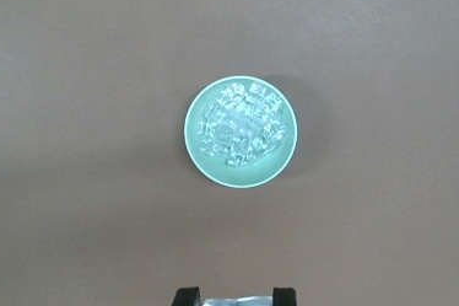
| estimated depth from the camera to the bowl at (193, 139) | 58.2 cm. |
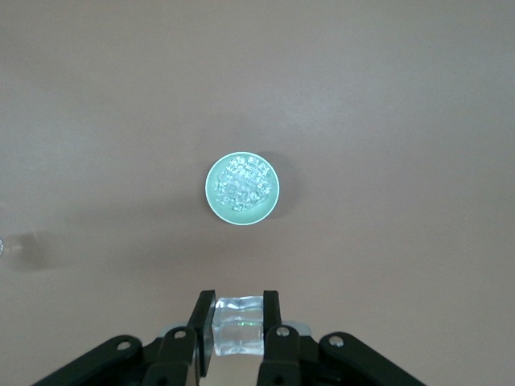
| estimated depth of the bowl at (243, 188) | 59.1 cm. |
